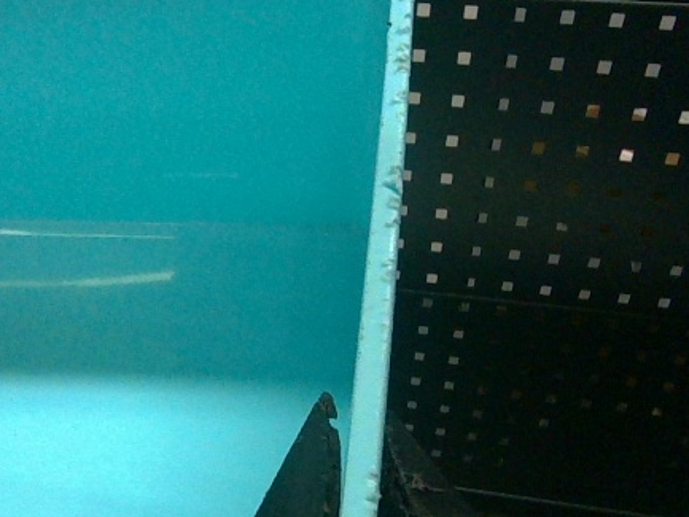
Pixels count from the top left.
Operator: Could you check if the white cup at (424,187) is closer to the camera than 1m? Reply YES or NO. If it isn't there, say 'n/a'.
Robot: n/a
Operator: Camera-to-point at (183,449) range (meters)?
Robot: 0.164m
